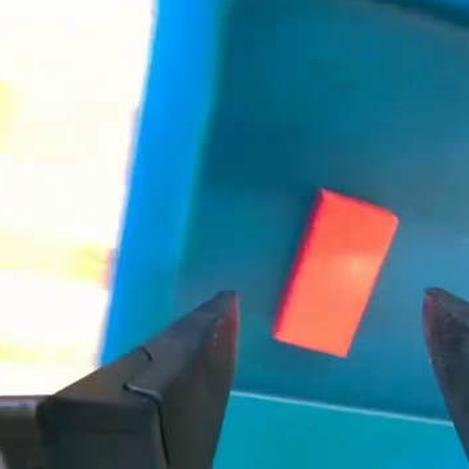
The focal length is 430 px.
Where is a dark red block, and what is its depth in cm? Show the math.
Pixel: (335, 273)
Endpoints: (309, 350), (360, 200)
Span in pixels = sqrt((360 - 309)^2 + (350 - 200)^2) = 158 px
Actual span: about 6.4 cm
Depth = focal length * actual span / span in pixels = 430 * 6.4 / 158 = 17.4 cm
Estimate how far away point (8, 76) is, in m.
0.156
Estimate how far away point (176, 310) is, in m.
0.182
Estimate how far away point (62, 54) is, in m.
0.156
